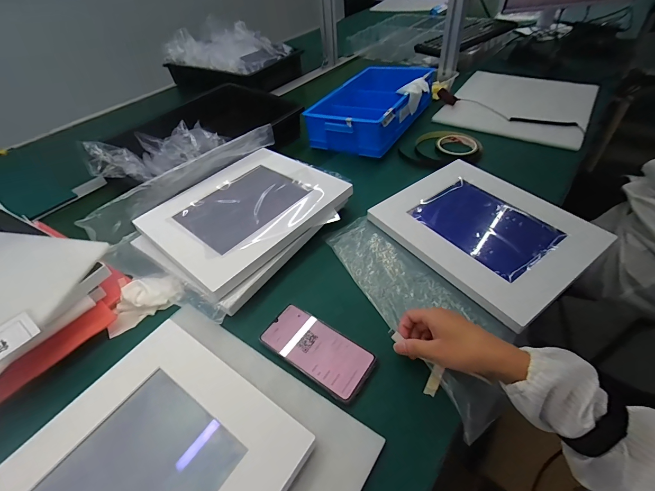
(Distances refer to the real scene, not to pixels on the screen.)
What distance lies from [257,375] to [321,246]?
0.232 metres

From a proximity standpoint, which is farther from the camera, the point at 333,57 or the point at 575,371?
the point at 333,57

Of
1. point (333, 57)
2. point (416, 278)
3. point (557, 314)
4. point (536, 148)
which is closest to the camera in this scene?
point (416, 278)

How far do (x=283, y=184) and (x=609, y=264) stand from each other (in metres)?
0.691

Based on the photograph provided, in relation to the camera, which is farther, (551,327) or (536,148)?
(551,327)

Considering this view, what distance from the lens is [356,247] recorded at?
1.829 ft

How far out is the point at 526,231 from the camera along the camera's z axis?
1.747ft

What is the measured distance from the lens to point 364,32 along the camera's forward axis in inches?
49.30

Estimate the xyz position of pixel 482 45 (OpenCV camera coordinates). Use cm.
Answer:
(49.4, -63.7, 106.1)

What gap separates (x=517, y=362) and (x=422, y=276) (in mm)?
199

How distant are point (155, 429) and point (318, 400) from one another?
0.178 m

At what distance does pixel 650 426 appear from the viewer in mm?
302

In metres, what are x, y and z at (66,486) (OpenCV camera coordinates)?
(-0.260, 0.240, 0.331)

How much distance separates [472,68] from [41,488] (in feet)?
4.281

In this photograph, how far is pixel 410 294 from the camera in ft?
1.622

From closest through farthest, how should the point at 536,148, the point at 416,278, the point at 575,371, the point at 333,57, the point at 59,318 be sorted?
the point at 575,371 < the point at 59,318 < the point at 416,278 < the point at 536,148 < the point at 333,57

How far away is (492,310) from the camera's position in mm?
451

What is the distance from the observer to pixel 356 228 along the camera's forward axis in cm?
59.0

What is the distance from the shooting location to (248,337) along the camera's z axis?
1.468ft

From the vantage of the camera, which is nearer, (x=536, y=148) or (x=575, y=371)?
(x=575, y=371)

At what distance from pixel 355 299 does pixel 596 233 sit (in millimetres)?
396

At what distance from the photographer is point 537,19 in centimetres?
120.2

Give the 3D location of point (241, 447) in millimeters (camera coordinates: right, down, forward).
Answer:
(-88, 206, 338)
